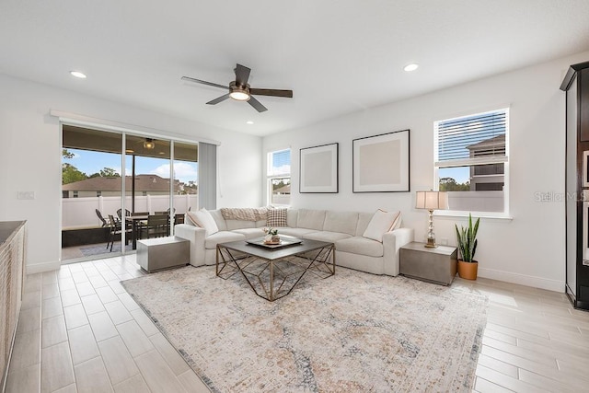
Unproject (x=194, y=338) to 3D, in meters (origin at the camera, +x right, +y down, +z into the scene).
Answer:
(-0.79, 1.13, 1.97)

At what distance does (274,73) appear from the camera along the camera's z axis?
3.24 metres

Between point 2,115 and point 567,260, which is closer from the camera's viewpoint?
point 567,260

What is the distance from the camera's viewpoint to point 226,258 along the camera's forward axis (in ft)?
13.5

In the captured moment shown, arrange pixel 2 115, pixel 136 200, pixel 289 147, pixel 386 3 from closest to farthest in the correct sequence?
1. pixel 386 3
2. pixel 2 115
3. pixel 136 200
4. pixel 289 147

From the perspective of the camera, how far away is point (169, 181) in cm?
521

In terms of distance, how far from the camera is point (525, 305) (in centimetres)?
255

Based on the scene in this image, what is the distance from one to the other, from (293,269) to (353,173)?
86.5 inches

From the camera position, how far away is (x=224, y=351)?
180cm

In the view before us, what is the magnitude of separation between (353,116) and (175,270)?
413 centimetres

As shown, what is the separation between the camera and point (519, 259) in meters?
3.13

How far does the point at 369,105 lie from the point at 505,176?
2283 mm

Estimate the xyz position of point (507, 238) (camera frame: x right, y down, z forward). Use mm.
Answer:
(2762, 549, 3211)

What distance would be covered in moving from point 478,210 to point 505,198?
1.13ft

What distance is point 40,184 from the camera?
12.1ft

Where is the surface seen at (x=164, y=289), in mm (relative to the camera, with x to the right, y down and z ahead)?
(-1552, 1108, 2951)

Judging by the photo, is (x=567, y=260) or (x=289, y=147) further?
(x=289, y=147)

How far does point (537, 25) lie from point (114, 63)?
452cm

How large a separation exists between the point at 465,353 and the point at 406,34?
2.82m

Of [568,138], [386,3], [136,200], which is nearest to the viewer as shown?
[386,3]

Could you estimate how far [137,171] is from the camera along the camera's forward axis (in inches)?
191

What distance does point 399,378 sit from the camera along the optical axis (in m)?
1.54

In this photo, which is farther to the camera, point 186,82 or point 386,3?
point 186,82
